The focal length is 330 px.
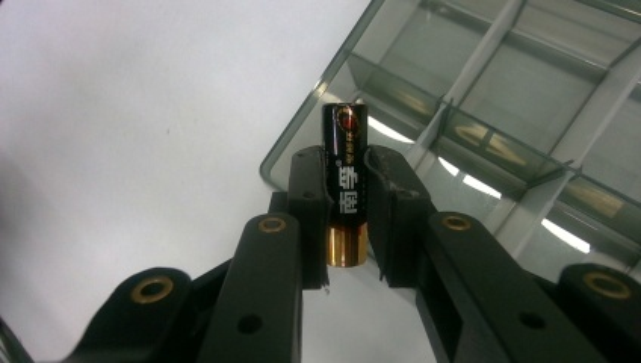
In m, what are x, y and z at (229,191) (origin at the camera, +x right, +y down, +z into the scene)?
(-0.051, 0.005, 0.186)

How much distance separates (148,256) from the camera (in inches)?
7.61

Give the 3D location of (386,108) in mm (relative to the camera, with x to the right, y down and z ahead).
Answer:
(34, -38, 167)

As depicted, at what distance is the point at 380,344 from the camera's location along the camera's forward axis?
154 millimetres

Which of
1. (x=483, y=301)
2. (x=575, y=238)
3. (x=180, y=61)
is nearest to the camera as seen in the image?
(x=483, y=301)

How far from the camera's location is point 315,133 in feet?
0.580

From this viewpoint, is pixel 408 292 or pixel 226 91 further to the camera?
pixel 226 91

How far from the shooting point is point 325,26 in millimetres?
186

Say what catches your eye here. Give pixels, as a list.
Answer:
- clear grey compartment box (531,99)
- black AA battery (345,177)

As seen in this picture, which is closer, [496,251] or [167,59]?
[496,251]

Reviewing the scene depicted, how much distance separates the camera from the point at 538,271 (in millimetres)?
142

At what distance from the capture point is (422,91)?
5.01 inches

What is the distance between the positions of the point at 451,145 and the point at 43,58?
0.292m

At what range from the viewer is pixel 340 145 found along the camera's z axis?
0.094m

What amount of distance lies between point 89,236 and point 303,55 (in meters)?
0.174

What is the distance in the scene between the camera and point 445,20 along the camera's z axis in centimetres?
16.8

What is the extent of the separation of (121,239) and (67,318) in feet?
0.198

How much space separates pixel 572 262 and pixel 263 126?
0.162 metres
